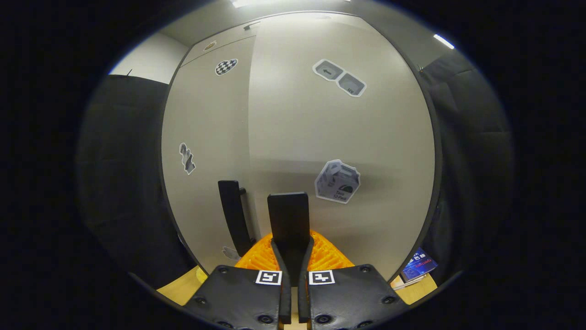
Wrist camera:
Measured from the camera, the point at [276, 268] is 7.2 cm away.
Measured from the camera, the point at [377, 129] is 12.1 cm away.
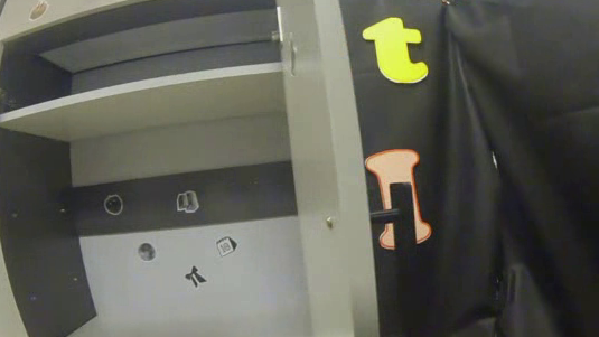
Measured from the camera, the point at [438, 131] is 104.7 cm away.
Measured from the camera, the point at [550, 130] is 71.8 cm away.
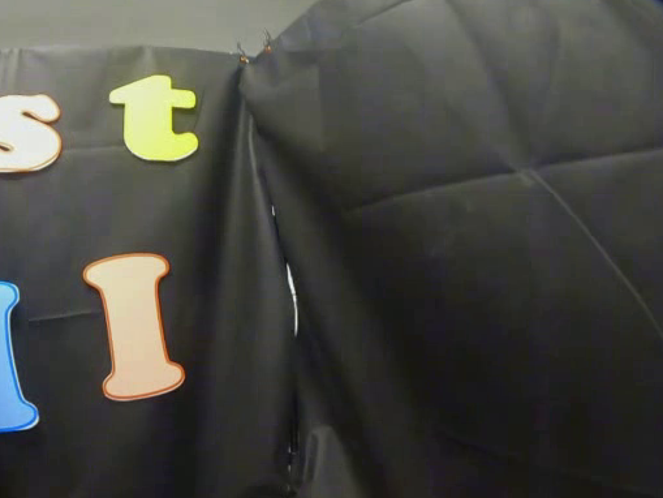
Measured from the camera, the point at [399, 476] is 56.6 cm away.
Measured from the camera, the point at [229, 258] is 86.9 cm away.
